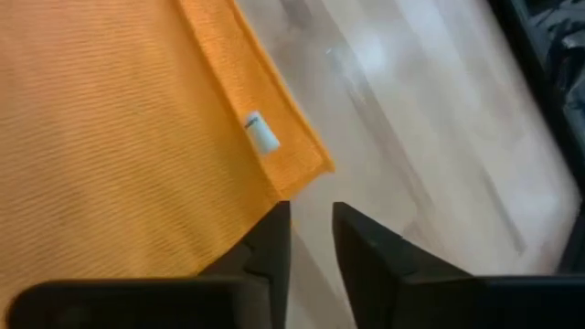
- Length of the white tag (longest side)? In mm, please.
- about 20 mm
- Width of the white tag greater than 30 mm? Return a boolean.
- false
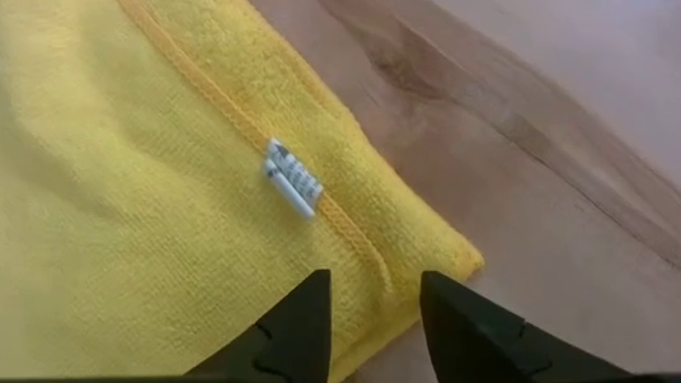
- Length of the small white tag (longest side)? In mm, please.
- about 22 mm
